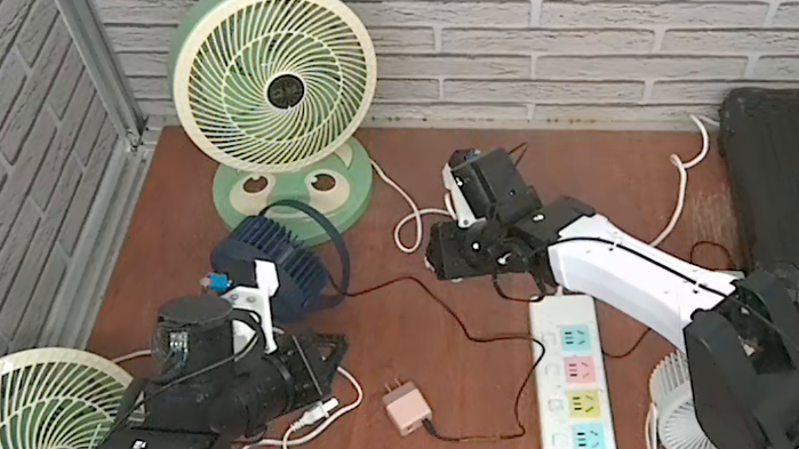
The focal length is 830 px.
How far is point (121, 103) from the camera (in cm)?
120.6
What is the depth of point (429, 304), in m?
1.02
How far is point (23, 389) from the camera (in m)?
0.77
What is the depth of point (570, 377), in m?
0.94
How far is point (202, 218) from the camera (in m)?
1.11
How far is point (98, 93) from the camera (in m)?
1.18
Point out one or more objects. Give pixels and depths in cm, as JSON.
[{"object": "pink usb charger", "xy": [406, 403], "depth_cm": 92.6}, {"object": "thin black fan cable", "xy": [383, 286], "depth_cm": 102.0}, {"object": "white power strip cable", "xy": [690, 165], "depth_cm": 118.9}]
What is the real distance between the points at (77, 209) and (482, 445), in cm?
64.8
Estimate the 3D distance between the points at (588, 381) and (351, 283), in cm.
32.0
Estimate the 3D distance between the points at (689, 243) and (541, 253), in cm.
39.4
